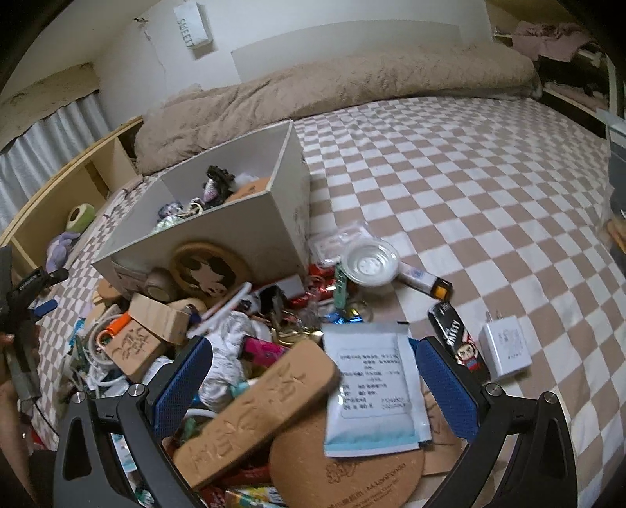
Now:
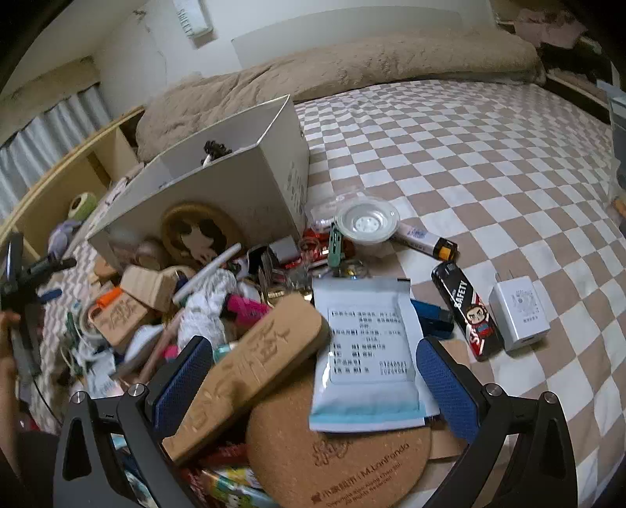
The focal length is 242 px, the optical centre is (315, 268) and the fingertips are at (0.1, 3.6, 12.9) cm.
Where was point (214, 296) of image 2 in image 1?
[230, 336]
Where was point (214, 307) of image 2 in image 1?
[231, 348]
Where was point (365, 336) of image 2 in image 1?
[369, 377]
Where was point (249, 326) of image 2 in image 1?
[266, 366]
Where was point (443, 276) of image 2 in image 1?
[438, 315]
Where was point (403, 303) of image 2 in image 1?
[402, 344]
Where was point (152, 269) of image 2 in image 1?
[162, 300]
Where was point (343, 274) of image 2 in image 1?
[348, 313]
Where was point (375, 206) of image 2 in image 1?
[377, 248]
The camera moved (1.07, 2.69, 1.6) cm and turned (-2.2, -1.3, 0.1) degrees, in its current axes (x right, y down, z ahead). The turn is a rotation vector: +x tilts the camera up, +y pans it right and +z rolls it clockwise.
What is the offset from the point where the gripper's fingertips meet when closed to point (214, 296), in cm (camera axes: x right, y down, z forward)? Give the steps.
Same point in image 1: (230, 336)
Lens distortion: too large to triangulate
Estimated depth ≈ 16.2 cm
Right of the camera ≈ -7.3 cm
Down from the camera ≈ 2.0 cm
Offset = (right, down, depth) − fingertips = (-7.3, 2.0, 16.2) − (0.1, 3.6, 12.9) = (-7.4, -1.6, 3.3) cm
Between the fingers? no
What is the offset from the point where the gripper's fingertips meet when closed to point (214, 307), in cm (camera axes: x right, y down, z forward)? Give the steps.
Same point in image 1: (231, 348)
Lens distortion: too large to triangulate
Estimated depth ≈ 15.6 cm
Right of the camera ≈ -7.0 cm
Down from the camera ≈ 2.7 cm
Offset = (right, down, depth) − fingertips = (-7.0, 2.7, 15.6) − (0.1, 3.6, 12.9) = (-7.1, -0.9, 2.7) cm
Between the fingers? no
